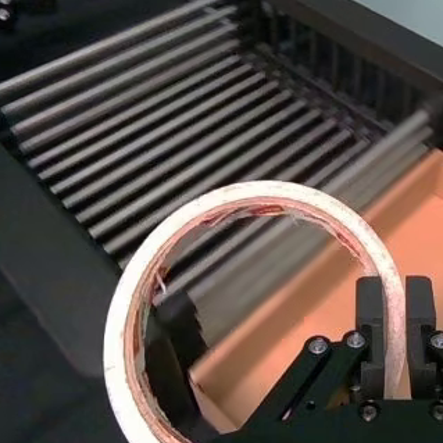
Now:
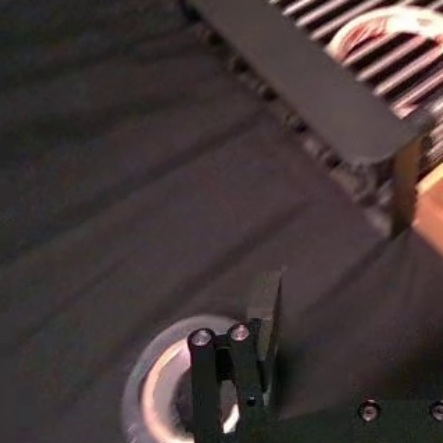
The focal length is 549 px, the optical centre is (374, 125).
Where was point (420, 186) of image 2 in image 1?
[190, 375]
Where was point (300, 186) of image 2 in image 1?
[77, 376]
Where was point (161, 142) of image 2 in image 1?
out of view
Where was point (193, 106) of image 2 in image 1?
out of view
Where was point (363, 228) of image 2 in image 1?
hidden
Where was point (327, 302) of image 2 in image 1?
out of view
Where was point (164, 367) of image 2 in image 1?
out of view
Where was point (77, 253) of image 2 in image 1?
out of view
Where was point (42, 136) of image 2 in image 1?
out of view
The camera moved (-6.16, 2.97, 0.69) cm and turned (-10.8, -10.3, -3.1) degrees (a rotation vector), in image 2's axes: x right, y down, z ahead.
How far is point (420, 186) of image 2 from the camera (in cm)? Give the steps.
Match in image 1: (190, 375)
Lens distortion: small
Corrected for the turn = (190, 375) rotated by (10.8, 10.3, 3.1) degrees = (293, 244)
Shift in x = 293 − 420 = -127 px
Pixels from centre = 293 − 374 = -81 px
Depth = (focal length × move right − pixels from centre × move ahead) / shift = (549 × (-6.16) − (-81) × 0.69) / (-127) = (-3381.84 − (-55.89)) / (-127) = -3325.95 / (-127) = 26.2 cm
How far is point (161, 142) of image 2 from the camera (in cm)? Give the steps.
Match in image 1: out of view, so can't triangulate
Depth ≈ 33.2 cm
